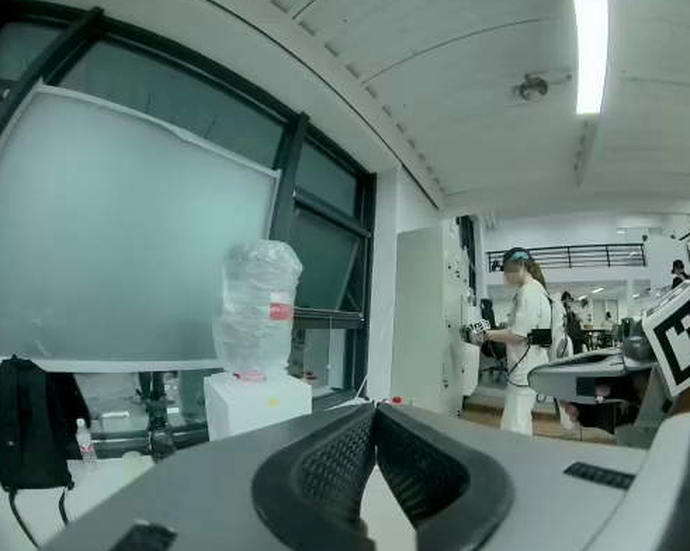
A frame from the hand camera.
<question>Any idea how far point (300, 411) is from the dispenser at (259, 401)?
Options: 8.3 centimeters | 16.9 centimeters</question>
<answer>16.9 centimeters</answer>
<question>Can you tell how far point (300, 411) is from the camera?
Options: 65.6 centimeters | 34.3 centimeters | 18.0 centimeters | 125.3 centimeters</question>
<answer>65.6 centimeters</answer>
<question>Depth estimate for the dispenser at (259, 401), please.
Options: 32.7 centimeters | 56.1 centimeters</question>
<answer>56.1 centimeters</answer>
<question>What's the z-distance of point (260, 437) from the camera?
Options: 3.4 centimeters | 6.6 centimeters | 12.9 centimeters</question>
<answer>6.6 centimeters</answer>
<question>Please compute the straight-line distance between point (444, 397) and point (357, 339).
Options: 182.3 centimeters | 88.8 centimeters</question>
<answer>88.8 centimeters</answer>
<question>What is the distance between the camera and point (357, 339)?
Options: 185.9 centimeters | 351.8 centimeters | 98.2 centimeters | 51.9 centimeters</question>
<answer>185.9 centimeters</answer>
